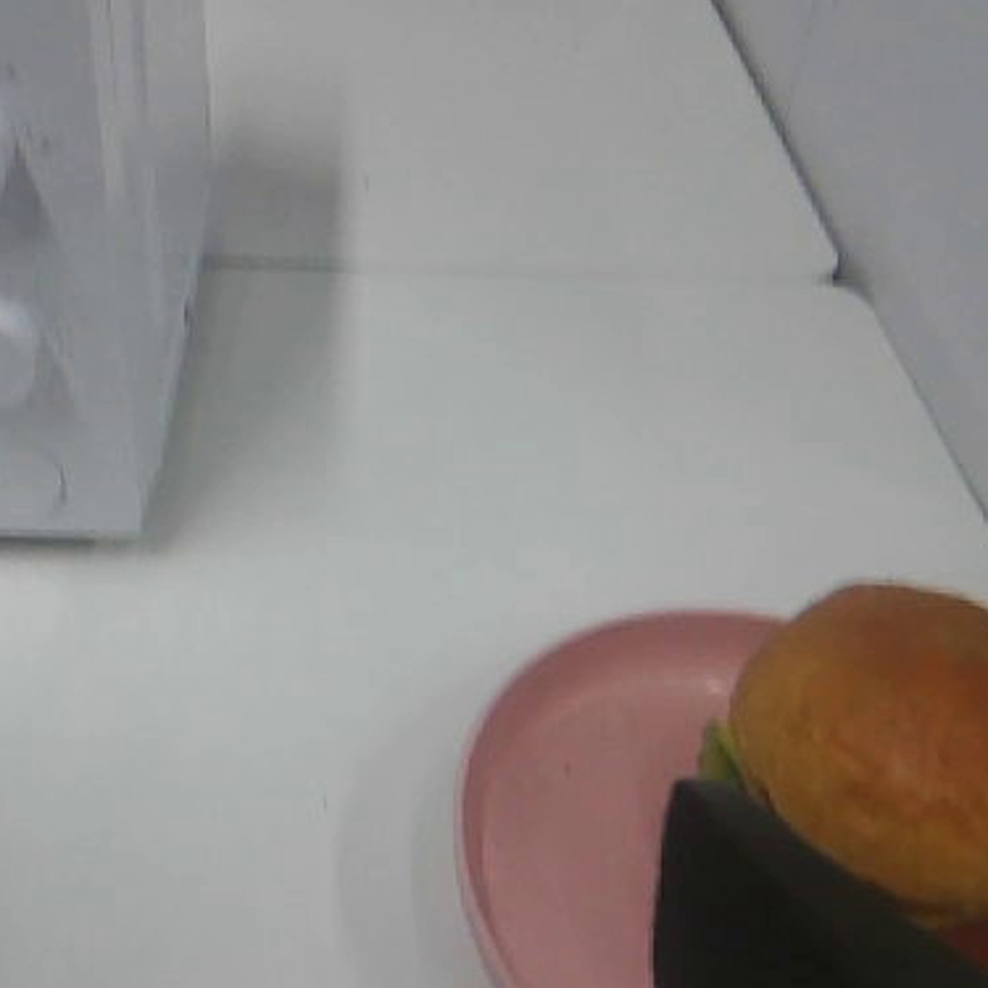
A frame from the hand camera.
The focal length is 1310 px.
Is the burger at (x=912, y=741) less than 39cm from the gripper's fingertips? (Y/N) Y.
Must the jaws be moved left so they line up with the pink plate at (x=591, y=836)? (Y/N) N.
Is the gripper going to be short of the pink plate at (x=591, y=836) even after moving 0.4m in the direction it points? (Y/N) N.
